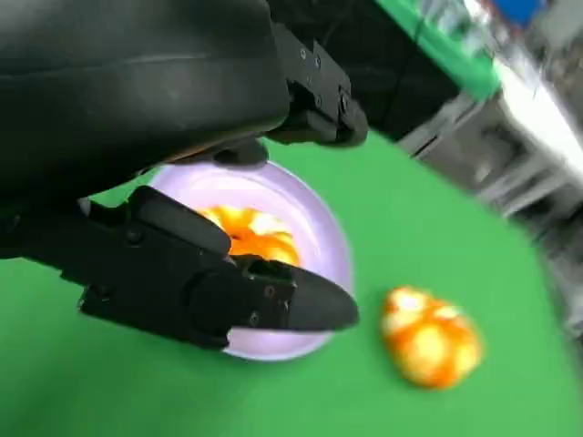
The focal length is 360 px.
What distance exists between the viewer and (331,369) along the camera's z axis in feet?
1.010

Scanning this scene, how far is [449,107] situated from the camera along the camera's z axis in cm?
97.6

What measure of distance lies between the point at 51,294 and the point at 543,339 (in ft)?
1.978

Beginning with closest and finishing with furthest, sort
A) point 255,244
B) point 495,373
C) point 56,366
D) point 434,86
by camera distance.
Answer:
1. point 56,366
2. point 255,244
3. point 495,373
4. point 434,86

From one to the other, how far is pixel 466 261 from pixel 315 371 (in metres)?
0.328

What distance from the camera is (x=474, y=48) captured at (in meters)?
0.906

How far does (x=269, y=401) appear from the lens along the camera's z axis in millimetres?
265

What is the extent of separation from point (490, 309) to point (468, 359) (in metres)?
0.172

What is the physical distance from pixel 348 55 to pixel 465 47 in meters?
0.299

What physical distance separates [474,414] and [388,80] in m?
0.813

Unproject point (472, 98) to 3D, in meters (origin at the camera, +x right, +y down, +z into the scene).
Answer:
(0.465, -0.322, 0.941)

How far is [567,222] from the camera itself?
2.591 m

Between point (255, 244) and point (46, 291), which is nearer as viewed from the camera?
point (46, 291)

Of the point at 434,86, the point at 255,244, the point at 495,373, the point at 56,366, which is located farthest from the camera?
the point at 434,86

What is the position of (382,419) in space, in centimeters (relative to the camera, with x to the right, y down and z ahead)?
(7.4, 17.3, 30.6)

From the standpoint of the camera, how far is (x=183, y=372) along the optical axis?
245 mm

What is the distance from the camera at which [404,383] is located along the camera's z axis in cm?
34.0

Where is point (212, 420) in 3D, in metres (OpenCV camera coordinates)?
(-0.056, 0.135, 0.239)

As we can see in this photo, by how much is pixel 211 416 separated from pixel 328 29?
88.0 cm

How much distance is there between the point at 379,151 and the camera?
56.3cm

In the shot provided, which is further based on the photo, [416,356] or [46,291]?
[416,356]

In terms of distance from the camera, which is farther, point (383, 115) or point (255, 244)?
point (383, 115)

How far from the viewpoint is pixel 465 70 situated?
893 millimetres
